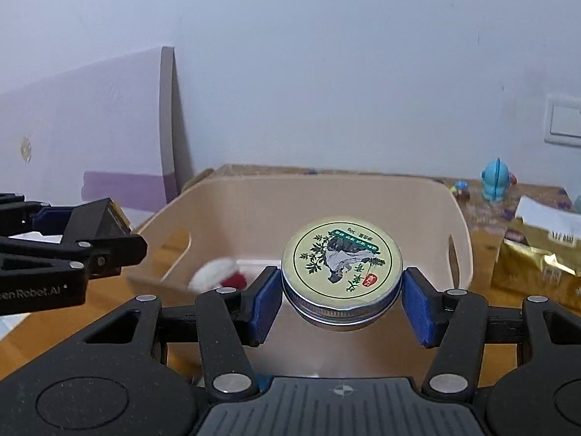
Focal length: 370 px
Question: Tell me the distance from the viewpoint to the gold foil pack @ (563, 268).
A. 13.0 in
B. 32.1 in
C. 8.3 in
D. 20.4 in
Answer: A.

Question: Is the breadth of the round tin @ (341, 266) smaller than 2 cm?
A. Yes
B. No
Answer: B.

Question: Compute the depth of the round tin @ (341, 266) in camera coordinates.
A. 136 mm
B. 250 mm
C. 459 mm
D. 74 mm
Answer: A.

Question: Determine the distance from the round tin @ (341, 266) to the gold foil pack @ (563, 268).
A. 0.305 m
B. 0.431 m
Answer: A.

